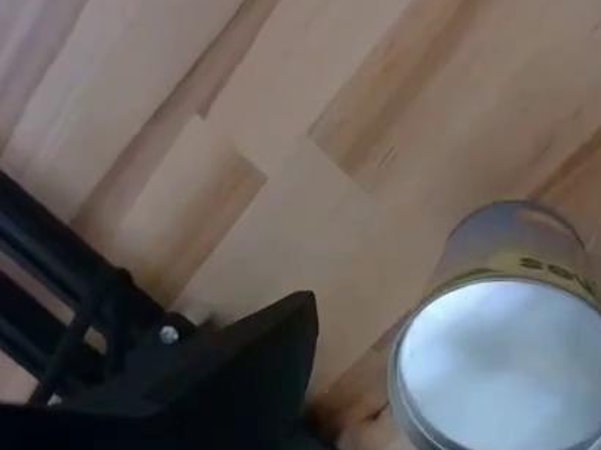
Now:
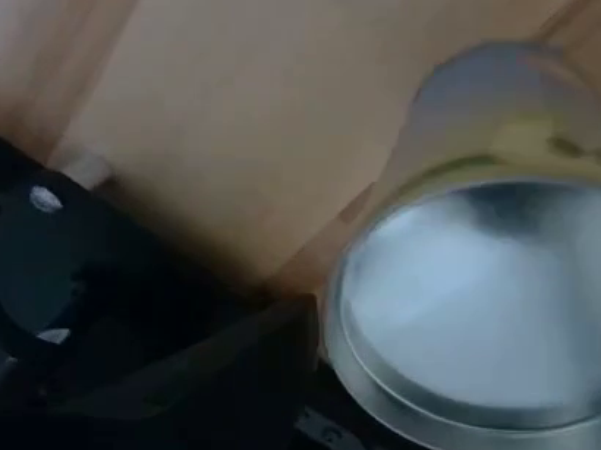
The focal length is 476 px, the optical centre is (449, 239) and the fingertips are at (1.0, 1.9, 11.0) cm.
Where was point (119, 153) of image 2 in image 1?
[220, 298]
